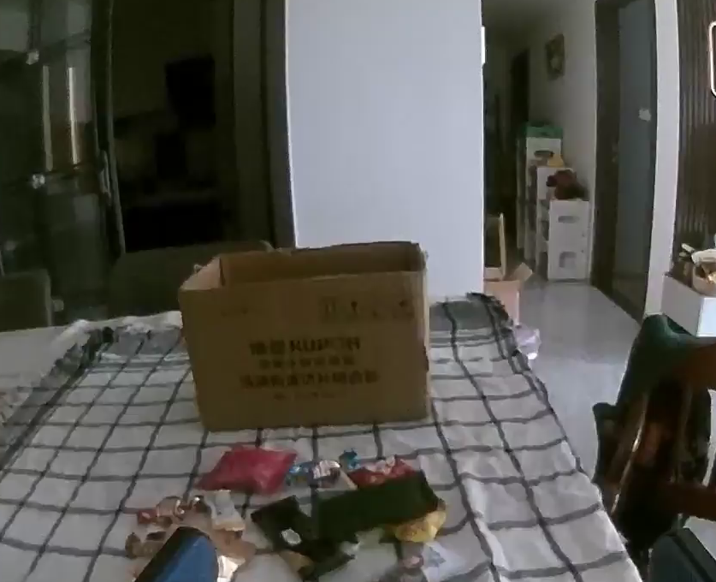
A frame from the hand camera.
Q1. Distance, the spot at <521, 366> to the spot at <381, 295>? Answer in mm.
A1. approx 233 millimetres

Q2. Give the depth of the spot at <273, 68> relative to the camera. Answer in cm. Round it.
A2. Looks like 154 centimetres.

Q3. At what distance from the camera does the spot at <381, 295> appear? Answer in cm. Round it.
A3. It's about 46 centimetres away.

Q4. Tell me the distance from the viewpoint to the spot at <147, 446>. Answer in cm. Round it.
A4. It's roughly 50 centimetres from the lens.

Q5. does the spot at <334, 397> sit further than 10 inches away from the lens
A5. yes

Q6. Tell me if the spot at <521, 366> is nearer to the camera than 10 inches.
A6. no

